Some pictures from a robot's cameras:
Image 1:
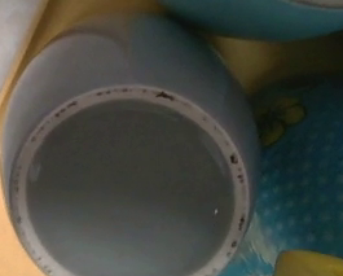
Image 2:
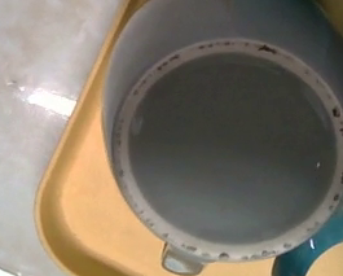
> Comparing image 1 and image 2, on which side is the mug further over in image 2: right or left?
right
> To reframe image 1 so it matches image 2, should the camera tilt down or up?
down
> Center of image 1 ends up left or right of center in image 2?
right
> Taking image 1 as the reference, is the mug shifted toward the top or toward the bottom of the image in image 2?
toward the top
